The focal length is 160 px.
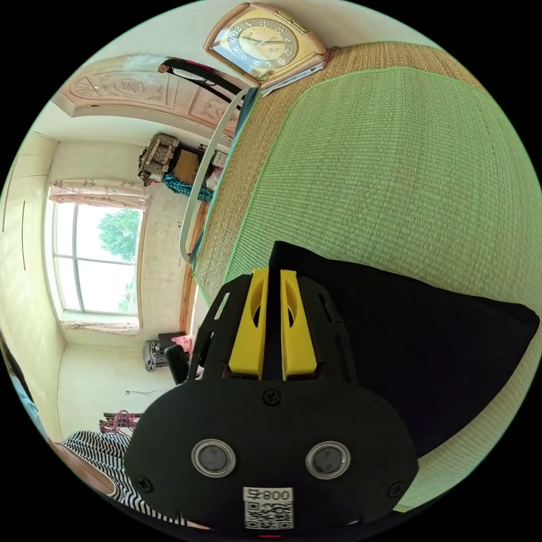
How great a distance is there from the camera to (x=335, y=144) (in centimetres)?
18.4

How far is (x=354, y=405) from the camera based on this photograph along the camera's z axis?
40mm

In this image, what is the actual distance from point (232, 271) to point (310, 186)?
0.25 metres

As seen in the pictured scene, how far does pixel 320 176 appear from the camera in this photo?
0.21 meters

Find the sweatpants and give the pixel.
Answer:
[428, 349]

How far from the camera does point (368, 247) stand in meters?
0.16

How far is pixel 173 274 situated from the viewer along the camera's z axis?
2.36 metres

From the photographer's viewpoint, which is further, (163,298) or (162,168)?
(163,298)

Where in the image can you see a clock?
(266,43)

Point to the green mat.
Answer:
[406, 169]

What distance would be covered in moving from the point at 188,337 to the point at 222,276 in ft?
9.12

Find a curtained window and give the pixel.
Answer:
(95,259)

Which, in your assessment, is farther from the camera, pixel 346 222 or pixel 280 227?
pixel 280 227

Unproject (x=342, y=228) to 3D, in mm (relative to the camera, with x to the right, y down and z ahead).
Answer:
(84, -58, 181)

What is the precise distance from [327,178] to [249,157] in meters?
0.30

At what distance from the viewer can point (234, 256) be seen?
1.209 ft

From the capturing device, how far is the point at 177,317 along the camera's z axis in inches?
105.75

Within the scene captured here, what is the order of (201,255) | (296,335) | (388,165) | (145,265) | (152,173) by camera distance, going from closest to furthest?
(296,335)
(388,165)
(201,255)
(152,173)
(145,265)

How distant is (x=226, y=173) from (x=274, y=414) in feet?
2.04

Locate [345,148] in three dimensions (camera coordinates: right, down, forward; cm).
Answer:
(10.3, -18.3, 17.3)

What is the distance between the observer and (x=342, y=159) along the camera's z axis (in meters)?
0.18
